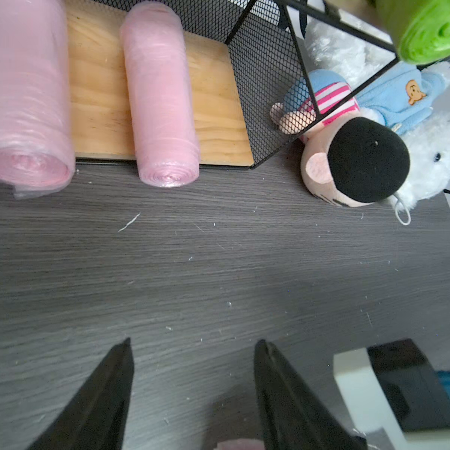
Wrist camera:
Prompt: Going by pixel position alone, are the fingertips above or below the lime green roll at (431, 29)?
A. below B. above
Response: A.

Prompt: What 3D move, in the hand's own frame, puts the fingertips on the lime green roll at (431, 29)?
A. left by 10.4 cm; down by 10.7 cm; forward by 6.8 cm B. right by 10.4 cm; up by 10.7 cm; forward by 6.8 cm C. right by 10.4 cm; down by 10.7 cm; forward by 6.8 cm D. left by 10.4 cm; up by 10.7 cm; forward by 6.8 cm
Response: B.

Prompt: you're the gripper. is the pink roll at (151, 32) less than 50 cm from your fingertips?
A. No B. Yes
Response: B.

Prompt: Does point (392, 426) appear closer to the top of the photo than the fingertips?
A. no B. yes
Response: A.

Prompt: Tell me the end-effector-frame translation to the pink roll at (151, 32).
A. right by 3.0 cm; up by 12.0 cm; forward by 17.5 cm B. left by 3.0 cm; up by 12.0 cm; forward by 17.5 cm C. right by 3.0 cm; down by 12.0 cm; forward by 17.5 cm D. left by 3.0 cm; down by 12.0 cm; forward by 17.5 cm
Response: B.

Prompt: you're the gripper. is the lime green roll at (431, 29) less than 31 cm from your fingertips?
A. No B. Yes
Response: B.

